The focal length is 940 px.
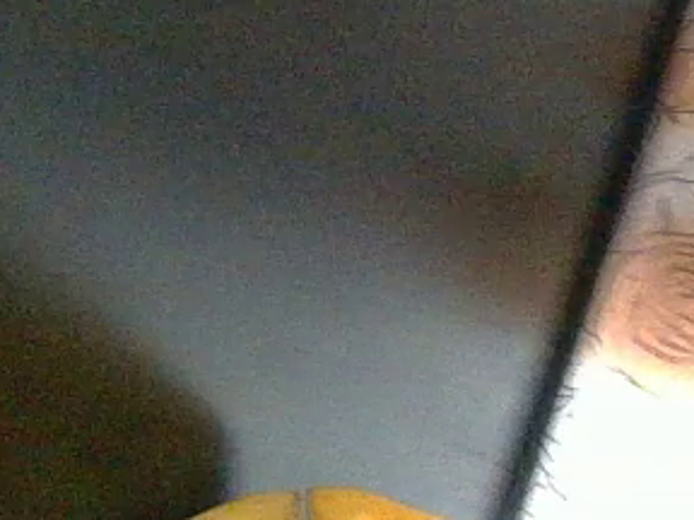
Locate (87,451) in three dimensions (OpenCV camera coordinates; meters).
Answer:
(-0.024, 0.017, 0.086)

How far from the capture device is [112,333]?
3.32 inches

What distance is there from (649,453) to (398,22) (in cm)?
8.6

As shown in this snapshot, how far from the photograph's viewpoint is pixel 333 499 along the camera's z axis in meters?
0.088

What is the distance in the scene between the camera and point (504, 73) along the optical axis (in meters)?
0.118

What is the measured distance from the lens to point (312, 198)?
0.099m

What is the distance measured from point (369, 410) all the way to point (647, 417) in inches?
2.30

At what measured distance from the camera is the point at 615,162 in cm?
14.5

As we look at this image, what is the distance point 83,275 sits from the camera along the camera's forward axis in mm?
80

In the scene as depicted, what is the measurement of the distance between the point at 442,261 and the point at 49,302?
2.16 inches

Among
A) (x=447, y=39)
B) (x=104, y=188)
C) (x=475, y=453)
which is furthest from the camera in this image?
(x=475, y=453)

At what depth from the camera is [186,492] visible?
0.096 m

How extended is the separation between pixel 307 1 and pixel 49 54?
0.095 ft

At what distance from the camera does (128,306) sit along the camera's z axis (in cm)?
8.5

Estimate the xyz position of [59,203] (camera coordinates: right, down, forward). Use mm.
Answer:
(-24, -5, 77)

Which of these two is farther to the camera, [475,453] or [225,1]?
[475,453]

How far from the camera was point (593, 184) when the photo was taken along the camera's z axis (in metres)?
0.141

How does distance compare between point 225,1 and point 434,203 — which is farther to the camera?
point 434,203

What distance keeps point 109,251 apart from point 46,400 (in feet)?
0.045

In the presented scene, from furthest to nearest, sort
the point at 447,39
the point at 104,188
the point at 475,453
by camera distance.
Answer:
the point at 475,453 → the point at 447,39 → the point at 104,188

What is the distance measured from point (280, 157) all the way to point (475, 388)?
2.09 inches

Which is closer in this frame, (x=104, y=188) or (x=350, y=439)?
(x=104, y=188)

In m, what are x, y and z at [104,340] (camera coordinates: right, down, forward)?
(-0.022, 0.007, 0.084)
